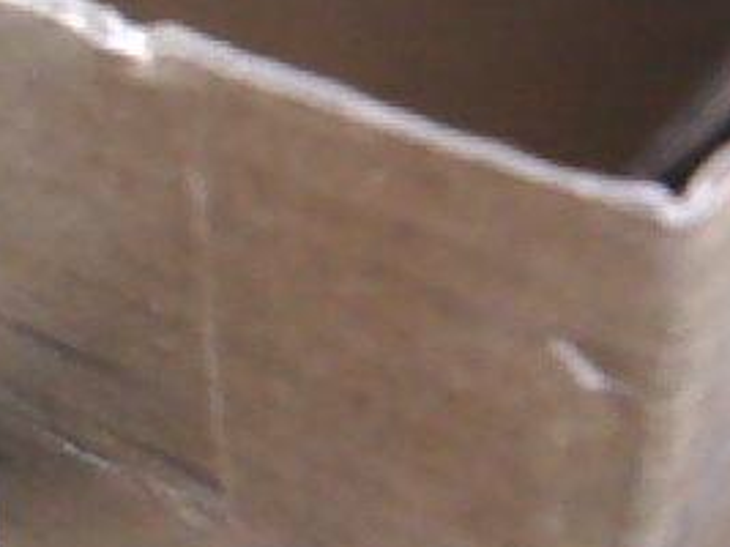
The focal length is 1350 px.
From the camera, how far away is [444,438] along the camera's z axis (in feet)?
0.28

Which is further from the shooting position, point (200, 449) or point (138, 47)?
point (200, 449)

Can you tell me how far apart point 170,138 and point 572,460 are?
0.102ft

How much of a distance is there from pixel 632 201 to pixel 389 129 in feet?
0.04

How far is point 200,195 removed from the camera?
3.29 inches

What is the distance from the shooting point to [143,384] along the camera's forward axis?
0.10 m

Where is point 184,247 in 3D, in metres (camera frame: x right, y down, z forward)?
(-0.012, -0.002, 0.088)

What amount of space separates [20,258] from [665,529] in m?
0.05

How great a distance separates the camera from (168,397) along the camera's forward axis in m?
0.10

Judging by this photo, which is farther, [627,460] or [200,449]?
[200,449]

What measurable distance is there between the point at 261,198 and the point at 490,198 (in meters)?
0.02

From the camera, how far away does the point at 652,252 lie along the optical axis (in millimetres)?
68

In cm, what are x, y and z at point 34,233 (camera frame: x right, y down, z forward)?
(-2.4, -0.3, 9.7)

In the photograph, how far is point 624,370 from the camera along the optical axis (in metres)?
0.07

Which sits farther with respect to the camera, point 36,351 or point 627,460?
point 36,351

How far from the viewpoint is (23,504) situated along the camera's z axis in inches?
5.04

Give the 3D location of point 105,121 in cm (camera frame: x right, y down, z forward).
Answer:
(-1.6, -0.9, 8.4)

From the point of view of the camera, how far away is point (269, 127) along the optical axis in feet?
0.25

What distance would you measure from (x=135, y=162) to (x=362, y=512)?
0.03 meters

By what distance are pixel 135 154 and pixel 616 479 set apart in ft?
0.12

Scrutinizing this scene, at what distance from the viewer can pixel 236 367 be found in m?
0.09
